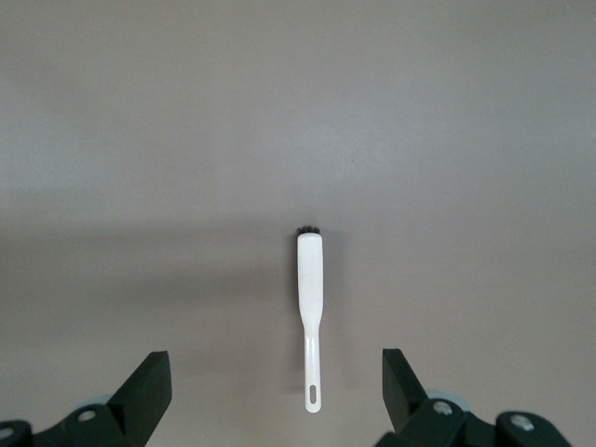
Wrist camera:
**Question:** Relative to where the hand is now, is the handle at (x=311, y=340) left or right?
**Answer:** Right.

**Question:** fingertips—the brush distance?
**Answer:** 15.2 inches.

**Question:** How far forward must the end effector still travel before its fingertips come level with the handle?
**Answer:** 15.0 inches.

